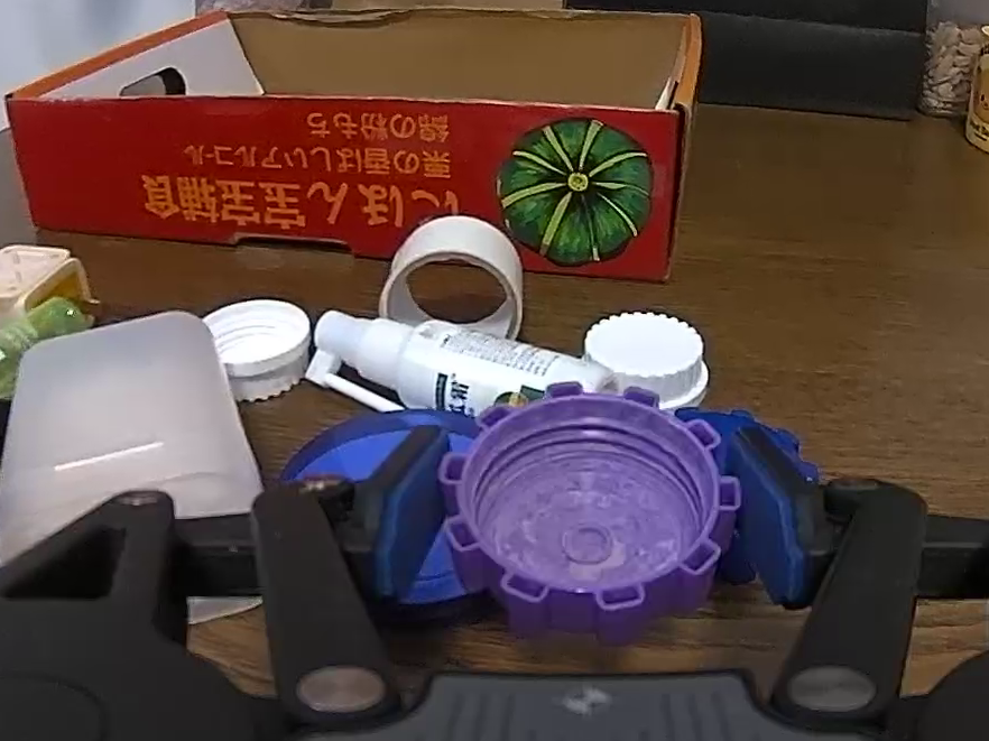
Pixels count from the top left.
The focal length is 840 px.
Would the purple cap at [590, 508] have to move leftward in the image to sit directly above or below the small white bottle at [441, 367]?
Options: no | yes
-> yes
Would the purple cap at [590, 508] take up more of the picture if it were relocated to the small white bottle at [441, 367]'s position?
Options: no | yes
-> no
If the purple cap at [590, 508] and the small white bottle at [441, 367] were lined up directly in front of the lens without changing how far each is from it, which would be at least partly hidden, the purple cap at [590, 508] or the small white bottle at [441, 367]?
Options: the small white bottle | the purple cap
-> the small white bottle
